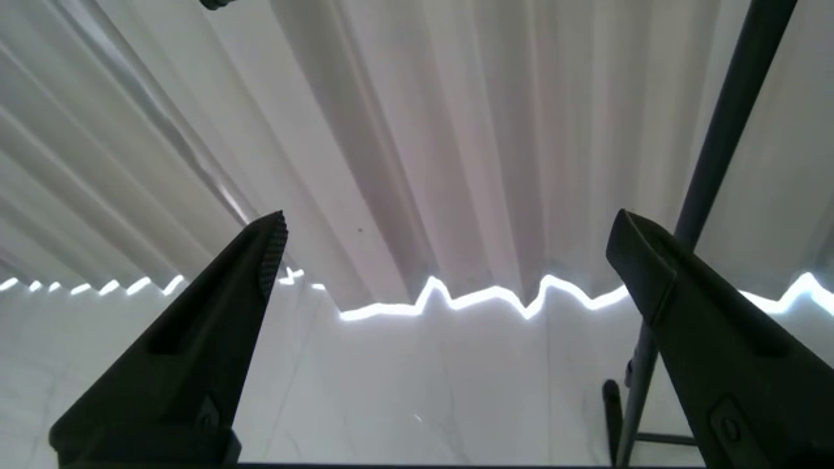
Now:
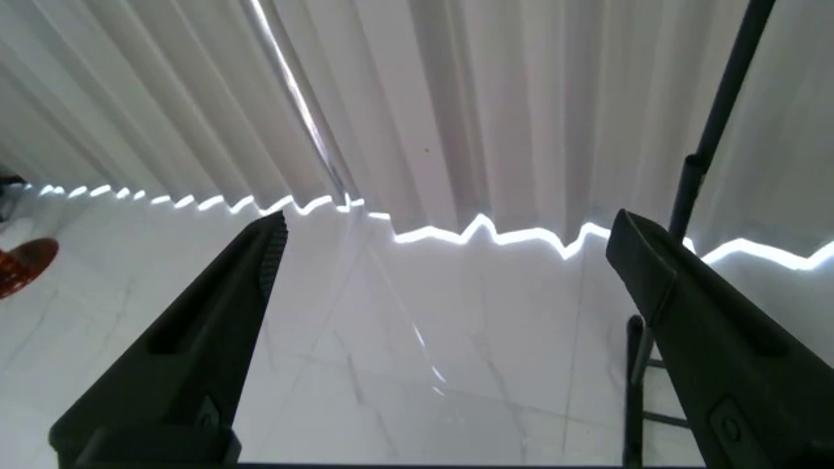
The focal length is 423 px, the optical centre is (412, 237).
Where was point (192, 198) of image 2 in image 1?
[116, 283]
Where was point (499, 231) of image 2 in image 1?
[454, 295]
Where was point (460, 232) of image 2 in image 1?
[413, 302]
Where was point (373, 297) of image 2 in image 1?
[324, 386]
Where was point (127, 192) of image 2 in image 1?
[39, 284]
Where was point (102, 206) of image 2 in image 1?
[14, 301]
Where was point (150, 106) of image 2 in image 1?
[45, 196]
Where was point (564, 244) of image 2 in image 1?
[524, 304]
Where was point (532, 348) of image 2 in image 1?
[503, 431]
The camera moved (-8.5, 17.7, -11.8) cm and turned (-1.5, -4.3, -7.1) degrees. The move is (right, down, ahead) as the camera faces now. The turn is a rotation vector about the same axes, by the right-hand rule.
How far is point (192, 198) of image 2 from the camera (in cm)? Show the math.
Same point in image 1: (116, 283)
Lens distortion: small
Corrected for the turn = (116, 283) rotated by (1.5, 4.3, 7.1) degrees = (159, 237)
Shift in y = 237 - 198 = 39 px
Pixels from centre = 237 - 237 = 0 px
Depth = (focal length * move down - pixels from centre * move ahead) / shift = (423 * 17.7 - 0 * (-11.8)) / 39 = (7487.1 - 0) / 39 = 7487.1 / 39 = 192.0 cm
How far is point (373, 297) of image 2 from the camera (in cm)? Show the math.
Same point in image 1: (324, 386)
Lens distortion: small
Corrected for the turn = (324, 386) rotated by (1.5, 4.3, 7.1) degrees = (341, 362)
Shift in y = 362 - 297 = 65 px
Pixels from centre = 362 - 237 = 125 px
Depth = (focal length * move down - pixels from centre * move ahead) / shift = (423 * 17.7 - 125 * (-11.8)) / 65 = (7487.1 - (-1475)) / 65 = 8962.1 / 65 = 137.9 cm
